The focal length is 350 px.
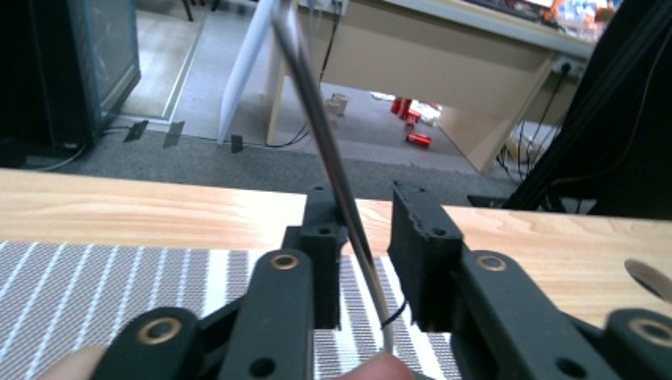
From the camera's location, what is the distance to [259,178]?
133.8 centimetres

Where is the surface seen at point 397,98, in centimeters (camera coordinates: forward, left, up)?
(226.6, -40.5, 59.9)

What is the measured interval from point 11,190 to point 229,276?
5.56 inches

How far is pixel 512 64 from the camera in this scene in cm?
152.6

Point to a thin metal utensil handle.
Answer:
(330, 149)

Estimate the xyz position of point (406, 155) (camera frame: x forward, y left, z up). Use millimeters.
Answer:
(1826, -376, 180)

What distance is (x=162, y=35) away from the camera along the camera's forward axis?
7.455 feet

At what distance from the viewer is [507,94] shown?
163.6 centimetres

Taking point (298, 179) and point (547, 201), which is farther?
point (547, 201)

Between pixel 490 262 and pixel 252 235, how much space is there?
0.178m

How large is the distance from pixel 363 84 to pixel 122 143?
0.970 m

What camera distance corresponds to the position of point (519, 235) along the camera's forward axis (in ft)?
1.012

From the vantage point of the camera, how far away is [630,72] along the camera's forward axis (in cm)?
112.4

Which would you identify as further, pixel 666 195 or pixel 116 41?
pixel 116 41

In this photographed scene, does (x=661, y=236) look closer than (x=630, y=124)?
Yes

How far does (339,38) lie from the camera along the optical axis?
130.1cm

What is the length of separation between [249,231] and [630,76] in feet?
4.684

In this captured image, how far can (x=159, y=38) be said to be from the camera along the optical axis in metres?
2.208
